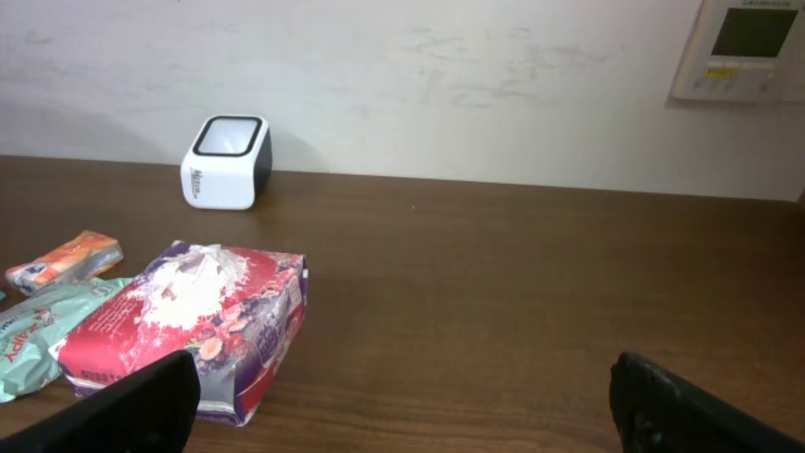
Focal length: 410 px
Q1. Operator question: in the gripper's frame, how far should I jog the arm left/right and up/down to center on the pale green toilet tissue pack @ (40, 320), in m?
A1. It's 0.258 m to the left and 0.111 m down.

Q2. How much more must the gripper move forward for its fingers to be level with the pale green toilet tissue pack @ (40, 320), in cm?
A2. About 16.1 cm along the axis.

